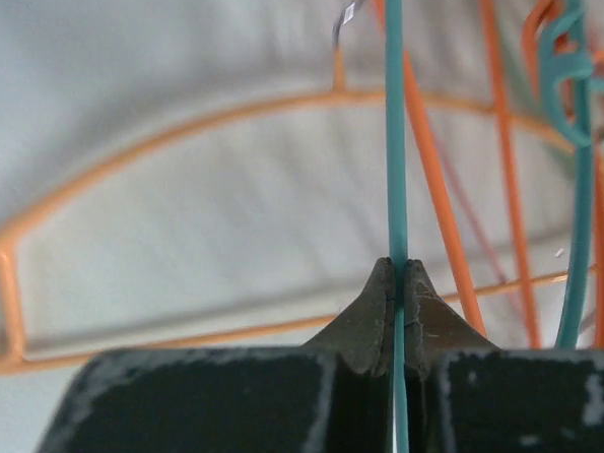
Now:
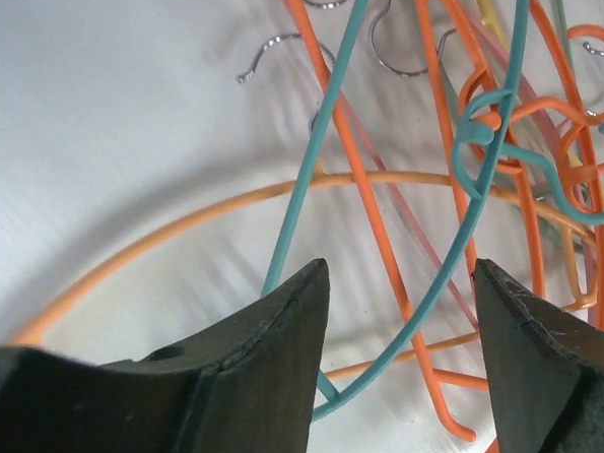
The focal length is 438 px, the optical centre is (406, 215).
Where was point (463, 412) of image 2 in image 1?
hidden
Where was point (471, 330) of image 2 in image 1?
[495, 285]
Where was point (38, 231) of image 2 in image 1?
[13, 131]
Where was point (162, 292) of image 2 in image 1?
[155, 213]
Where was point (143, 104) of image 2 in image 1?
out of view
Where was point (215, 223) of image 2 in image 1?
[218, 141]
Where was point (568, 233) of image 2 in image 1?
out of view
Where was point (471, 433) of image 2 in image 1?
hidden
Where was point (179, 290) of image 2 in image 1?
[173, 214]
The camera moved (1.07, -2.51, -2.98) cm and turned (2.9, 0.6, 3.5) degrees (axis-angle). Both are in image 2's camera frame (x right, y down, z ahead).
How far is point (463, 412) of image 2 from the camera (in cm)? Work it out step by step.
Same point in image 1: hidden, so can't triangulate
Estimated depth ≈ 29.4 cm
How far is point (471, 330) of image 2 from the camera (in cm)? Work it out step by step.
Same point in image 1: (495, 285)
Lens distortion: small
With the camera's turn undone = (495, 285) rotated by (-2.9, -0.6, -3.5) degrees = (496, 302)
Disparity in y = 302 - 330 = -28 px
Pixels from centre = 302 - 215 = 87 px
Depth = (focal length × move down - pixels from centre × move ahead) / disparity = (438 × (-2.51) - 87 × (-2.98)) / (-28) = (-1099.38 - (-259.26)) / (-28) = -840.12 / (-28) = 30.0 cm
